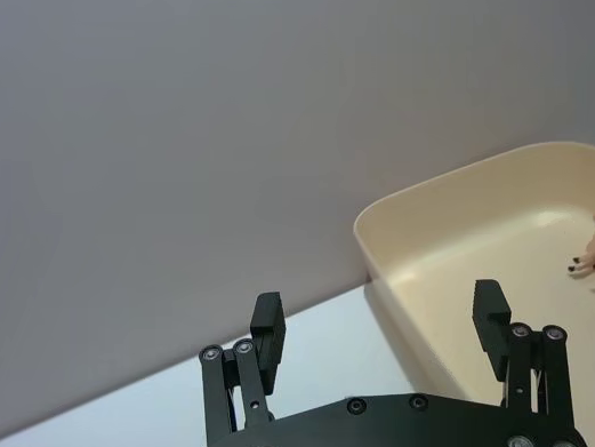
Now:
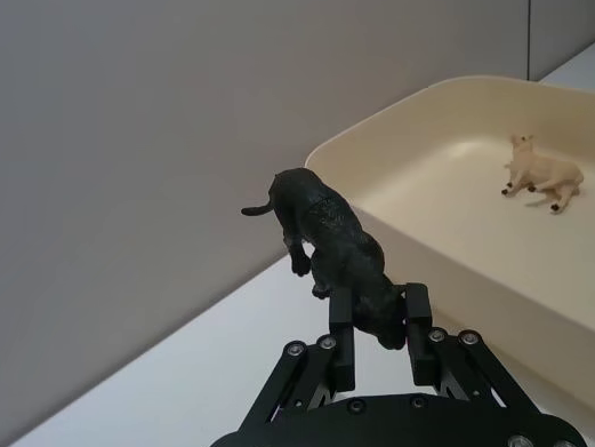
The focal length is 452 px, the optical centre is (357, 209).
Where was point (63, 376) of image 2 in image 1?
[133, 358]
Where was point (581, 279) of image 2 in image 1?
out of view
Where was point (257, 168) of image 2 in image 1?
[314, 213]
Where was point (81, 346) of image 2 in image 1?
[149, 338]
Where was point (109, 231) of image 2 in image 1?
[178, 250]
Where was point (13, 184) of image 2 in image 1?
[111, 206]
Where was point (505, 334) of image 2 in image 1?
hidden
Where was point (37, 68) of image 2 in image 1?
[135, 122]
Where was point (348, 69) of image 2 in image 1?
[416, 129]
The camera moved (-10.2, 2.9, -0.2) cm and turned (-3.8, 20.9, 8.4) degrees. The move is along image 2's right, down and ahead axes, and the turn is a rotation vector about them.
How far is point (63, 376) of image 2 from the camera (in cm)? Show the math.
Same point in image 1: (133, 358)
Lens distortion: small
Corrected for the turn = (133, 358) rotated by (3.8, -20.9, -8.4) degrees = (-87, 418)
Disparity in x = -87 - 63 = -150 px
Pixels from centre = -87 - 357 = -444 px
Depth = (focal length * move right - pixels from centre * move ahead) / disparity = (452 * (-10.2) - (-444) * (-0.2)) / (-150) = (-4610.4 - 88.8) / (-150) = -4699.2 / (-150) = 31.3 cm
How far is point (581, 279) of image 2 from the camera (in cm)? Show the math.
Same point in image 1: out of view, so can't triangulate
Depth ~ 33.1 cm
